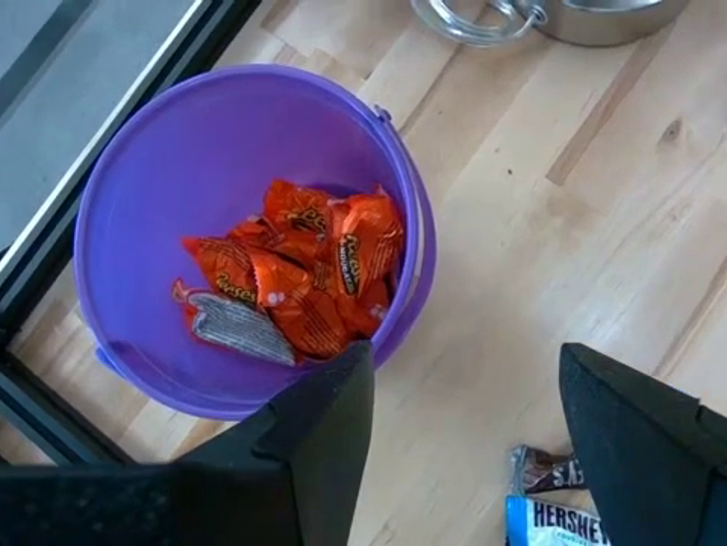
Q1. In the gripper's own coordinates, how far up or down is the blue-and-white bar located at [564, 522] from its approach axis?
[A] up by 16.1 centimeters
[B] down by 16.1 centimeters
A1. B

Q2. Work out how far the gripper fingertips are from the purple cup located at [238, 228].
[A] 9.1 centimeters
[B] 14.1 centimeters
[C] 5.8 centimeters
[D] 22.1 centimeters
A2. D

Q3. how far is the blue-and-white bar located at [564, 522] off the gripper centerline, left or right?
[A] left by 6.6 centimeters
[B] right by 6.6 centimeters
A3. B

Q4. The blue-and-white bar located at [564, 522]: still ahead of the fingertips after they advance 20 centimeters in the direction they face?
[A] Yes
[B] No
A4. B

